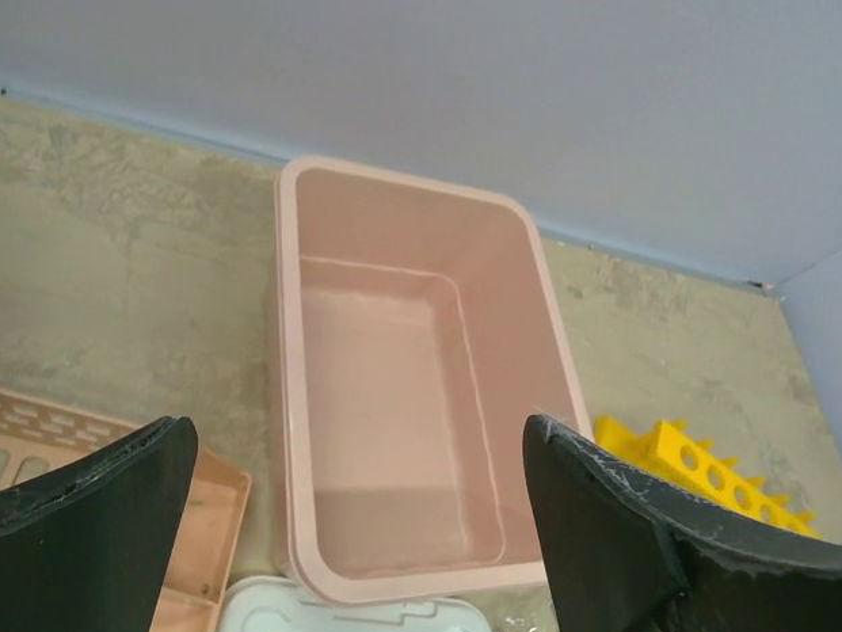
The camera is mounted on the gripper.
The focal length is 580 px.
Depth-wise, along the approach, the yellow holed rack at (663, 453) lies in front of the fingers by 7 inches.
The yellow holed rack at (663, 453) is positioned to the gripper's right.
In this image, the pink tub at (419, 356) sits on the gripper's right.
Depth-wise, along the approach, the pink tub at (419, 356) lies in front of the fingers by 11 inches.
